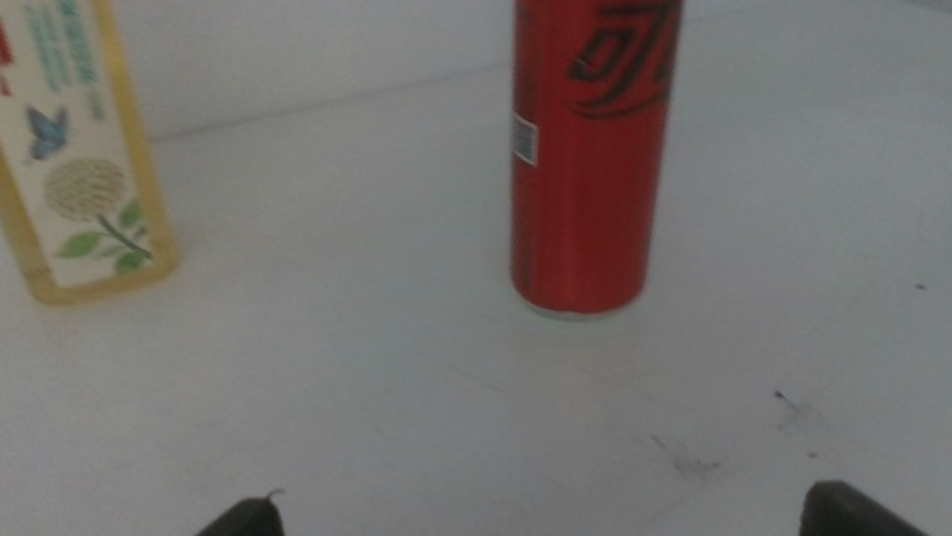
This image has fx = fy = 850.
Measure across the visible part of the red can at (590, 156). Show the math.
Real size ~ 5.2 cm
Edge pixels: (514, 154), (660, 158)
Size in pixels = sqrt((660 - 514)**2 + (158 - 154)**2) = 146 px
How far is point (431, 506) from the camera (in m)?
0.254
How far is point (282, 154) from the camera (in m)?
0.478
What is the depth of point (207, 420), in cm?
28.7
